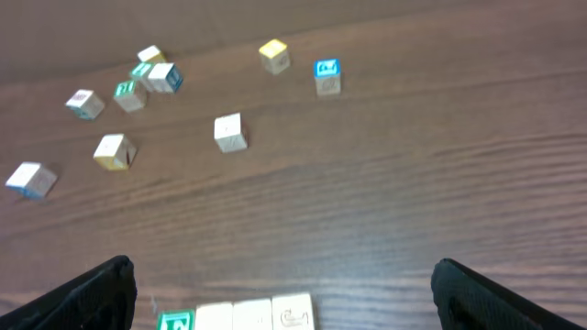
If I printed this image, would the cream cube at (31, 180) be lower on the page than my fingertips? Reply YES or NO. NO
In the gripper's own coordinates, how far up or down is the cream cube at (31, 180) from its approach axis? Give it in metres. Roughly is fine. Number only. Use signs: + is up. -0.09
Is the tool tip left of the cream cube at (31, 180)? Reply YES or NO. NO
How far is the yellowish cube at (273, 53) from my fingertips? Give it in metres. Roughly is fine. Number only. 0.35
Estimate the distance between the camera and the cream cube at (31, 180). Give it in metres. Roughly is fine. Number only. 0.35
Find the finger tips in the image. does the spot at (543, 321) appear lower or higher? lower
